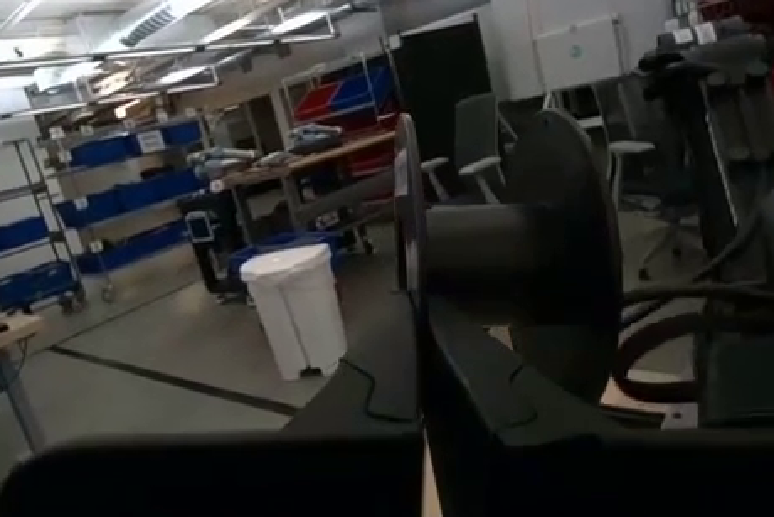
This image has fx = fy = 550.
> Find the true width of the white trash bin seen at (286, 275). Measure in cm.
Around 37.8 centimeters
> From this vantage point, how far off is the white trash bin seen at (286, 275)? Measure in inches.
Around 100.5 inches
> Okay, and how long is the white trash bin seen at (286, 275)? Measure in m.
Around 0.607 meters
